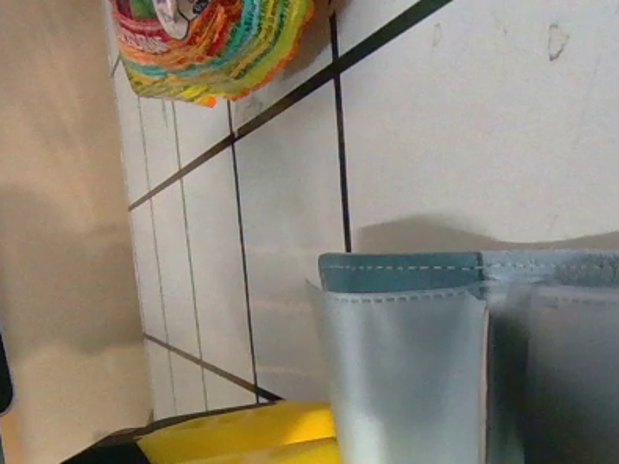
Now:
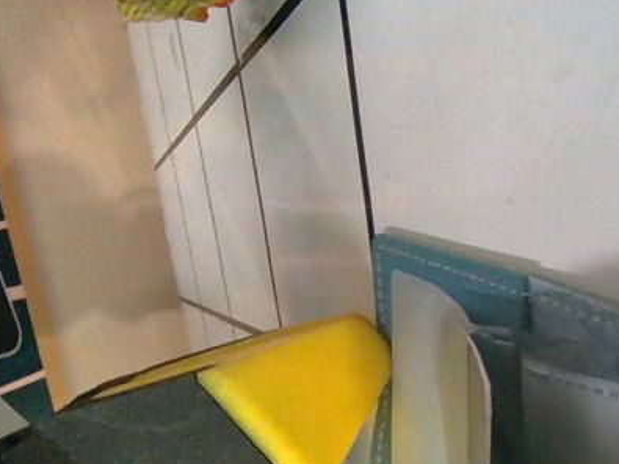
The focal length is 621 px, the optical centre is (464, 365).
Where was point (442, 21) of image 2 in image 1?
[424, 143]
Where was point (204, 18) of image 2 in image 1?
[212, 104]
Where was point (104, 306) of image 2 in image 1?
[63, 338]
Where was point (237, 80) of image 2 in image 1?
[230, 149]
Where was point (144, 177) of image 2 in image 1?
[117, 214]
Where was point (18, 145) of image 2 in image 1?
out of view
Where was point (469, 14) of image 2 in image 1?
[446, 143]
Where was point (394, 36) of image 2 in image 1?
[382, 145]
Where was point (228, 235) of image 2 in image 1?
[205, 282]
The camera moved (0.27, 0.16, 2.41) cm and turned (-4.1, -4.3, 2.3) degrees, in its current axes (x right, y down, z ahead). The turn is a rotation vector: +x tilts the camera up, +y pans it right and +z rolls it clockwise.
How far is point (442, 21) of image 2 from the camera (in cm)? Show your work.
Match in image 1: (424, 143)
Lens distortion: small
With the camera's turn undone = (424, 143) rotated by (4.1, 4.3, -2.3) degrees = (460, 93)
Parallax in y = 93 − 21 = 72 px
Pixels from centre = 93 − 365 = -272 px
Depth = (focal length × move down − pixels from centre × move ahead) / parallax = (621 × 0.16 − (-272) × 2.41) / 72 = (99.36 − (-655.52)) / 72 = 754.88 / 72 = 10.5 cm
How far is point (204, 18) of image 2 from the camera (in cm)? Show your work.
Match in image 1: (212, 104)
Lens distortion: small
With the camera's turn undone = (212, 104) rotated by (4.1, 4.3, -2.3) degrees = (247, 68)
Parallax in y = 68 − 18 = 50 px
Pixels from centre = 68 − 365 = -297 px
Depth = (focal length × move down − pixels from centre × move ahead) / parallax = (621 × 0.16 − (-297) × 2.41) / 50 = (99.36 − (-715.77)) / 50 = 815.13 / 50 = 16.3 cm
